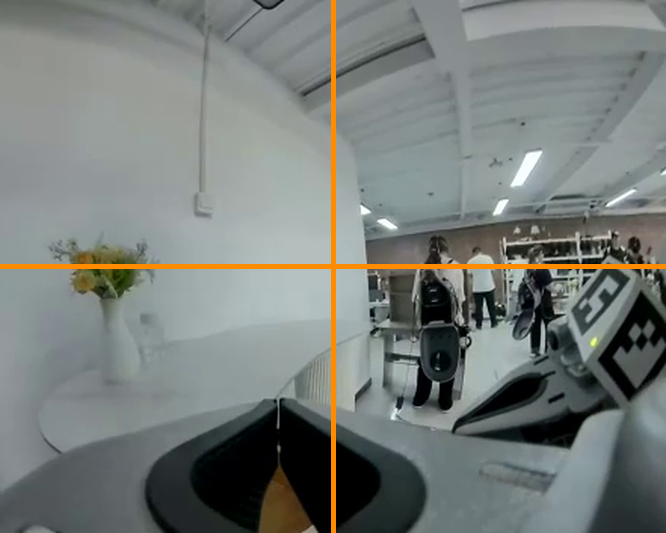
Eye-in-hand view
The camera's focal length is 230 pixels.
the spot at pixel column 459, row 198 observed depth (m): 5.37
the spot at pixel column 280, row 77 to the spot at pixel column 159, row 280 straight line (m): 1.87
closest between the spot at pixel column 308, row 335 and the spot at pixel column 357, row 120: spot at pixel column 308, row 335
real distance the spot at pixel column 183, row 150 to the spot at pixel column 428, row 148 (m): 3.25
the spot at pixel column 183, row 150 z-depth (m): 0.83
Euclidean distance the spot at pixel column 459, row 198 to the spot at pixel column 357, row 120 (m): 4.09
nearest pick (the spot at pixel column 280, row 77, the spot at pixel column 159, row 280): spot at pixel column 159, row 280
